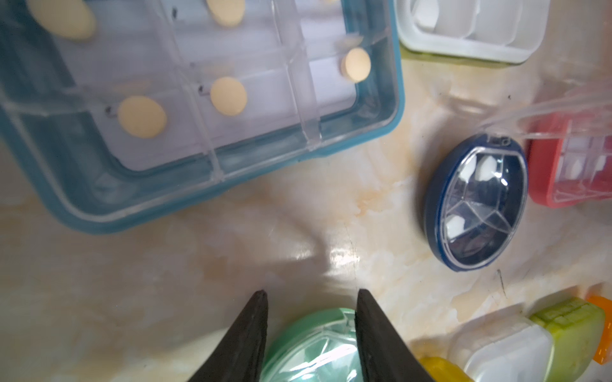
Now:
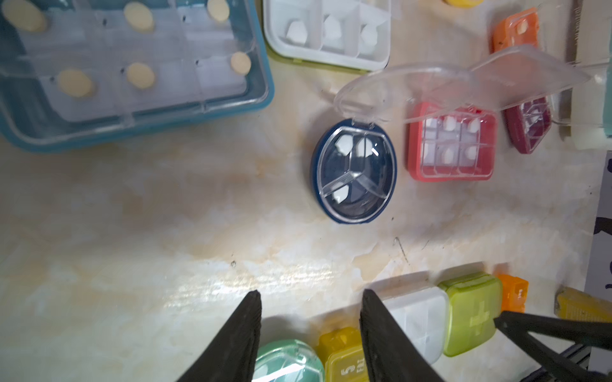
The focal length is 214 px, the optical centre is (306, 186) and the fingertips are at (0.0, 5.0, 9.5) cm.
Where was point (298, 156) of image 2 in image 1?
[406, 185]
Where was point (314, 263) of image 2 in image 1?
[411, 309]
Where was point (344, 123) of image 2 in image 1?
[477, 142]
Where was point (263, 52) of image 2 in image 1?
[397, 49]
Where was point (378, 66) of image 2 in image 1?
[525, 55]
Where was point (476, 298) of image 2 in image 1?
[580, 336]
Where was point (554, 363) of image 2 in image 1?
out of view
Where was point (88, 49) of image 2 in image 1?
[157, 63]
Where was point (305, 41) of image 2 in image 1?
[434, 24]
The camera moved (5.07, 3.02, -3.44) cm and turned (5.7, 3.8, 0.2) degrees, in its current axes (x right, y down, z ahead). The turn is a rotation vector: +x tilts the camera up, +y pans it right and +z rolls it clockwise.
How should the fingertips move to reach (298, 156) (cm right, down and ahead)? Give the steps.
Match in image 1: (406, 185)
Lens distortion: small
Without the rotation = (406, 185) rotated by (-5.7, -3.8, -0.2) degrees = (390, 206)
Shift in x = 390 - 298 = 92 px
Pixels from centre = 390 - 306 = 84 px
Depth = (focal length · move right - pixels from centre · move ahead) / shift = (214 · 5.07 - 84 · (-3.44)) / 92 = (1084.98 - (-288.96)) / 92 = 1373.94 / 92 = 14.9 cm
Right of the camera ≈ -0.6 cm
Down from the camera ≈ -1.9 cm
Offset = (right, down, depth) - fingertips = (-0.6, -1.9, 14.9) - (0.0, 5.0, 9.5) = (-0.6, -6.9, 5.4) cm
Is that point where the fingertips would close? no
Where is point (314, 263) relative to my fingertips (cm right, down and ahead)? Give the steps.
Match in image 1: (411, 309)
Lens distortion: small
Without the rotation = (411, 309) rotated by (-5.7, -3.8, -0.2) degrees = (400, 334)
Shift in x = 400 - 314 = 86 px
Pixels from centre = 400 - 306 = 94 px
Depth = (focal length · move right - pixels from centre · move ahead) / shift = (214 · 5.07 - 94 · (-3.44)) / 86 = (1084.98 - (-323.36)) / 86 = 1408.34 / 86 = 16.4 cm
Right of the camera ≈ 0.6 cm
Down from the camera ≈ 5.5 cm
Offset = (right, down, depth) - fingertips = (0.6, 5.5, 16.4) - (0.0, 5.0, 9.5) = (0.6, 0.5, 6.9) cm
Is that point where the fingertips would close? no
